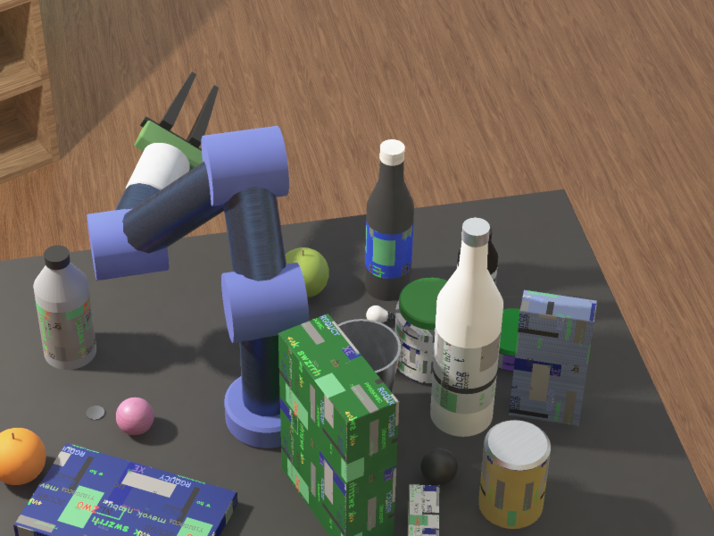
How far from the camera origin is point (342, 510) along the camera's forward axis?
187.7 cm

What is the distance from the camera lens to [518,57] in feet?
12.72

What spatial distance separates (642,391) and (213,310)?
1.816ft

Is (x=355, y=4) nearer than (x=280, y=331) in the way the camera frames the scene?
No

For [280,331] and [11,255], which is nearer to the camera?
[280,331]

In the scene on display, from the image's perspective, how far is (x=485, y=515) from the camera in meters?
1.96

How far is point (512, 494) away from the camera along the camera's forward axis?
6.269ft

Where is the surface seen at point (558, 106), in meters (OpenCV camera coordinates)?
(0.439, -0.351, 3.744)

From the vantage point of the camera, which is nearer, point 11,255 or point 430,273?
point 430,273

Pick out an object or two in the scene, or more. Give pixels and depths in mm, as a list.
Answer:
- bulb (379,314): 2183 mm
- bottle (64,312): 2067 mm

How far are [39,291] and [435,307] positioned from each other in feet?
1.56

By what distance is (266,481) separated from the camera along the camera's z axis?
2.00 meters

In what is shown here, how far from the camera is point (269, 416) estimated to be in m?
2.03

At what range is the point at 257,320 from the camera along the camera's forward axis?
1911 millimetres

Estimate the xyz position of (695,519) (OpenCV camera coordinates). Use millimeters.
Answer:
(389, 288, 1971)

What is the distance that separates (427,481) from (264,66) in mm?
1994

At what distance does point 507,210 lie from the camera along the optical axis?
2368 mm

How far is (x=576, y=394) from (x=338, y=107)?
179.0 centimetres
